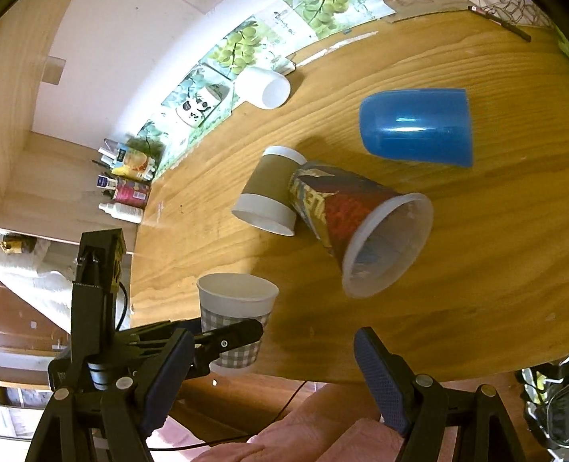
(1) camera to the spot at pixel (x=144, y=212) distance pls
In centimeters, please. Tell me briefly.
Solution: Approximately 58.8 cm.
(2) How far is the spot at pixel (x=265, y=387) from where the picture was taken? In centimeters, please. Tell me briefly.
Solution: 102.3 cm, roughly.
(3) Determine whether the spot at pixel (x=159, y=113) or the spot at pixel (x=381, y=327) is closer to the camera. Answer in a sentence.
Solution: The spot at pixel (x=381, y=327) is closest.
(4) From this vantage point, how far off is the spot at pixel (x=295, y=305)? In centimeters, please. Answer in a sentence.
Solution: It's 24.2 cm away.
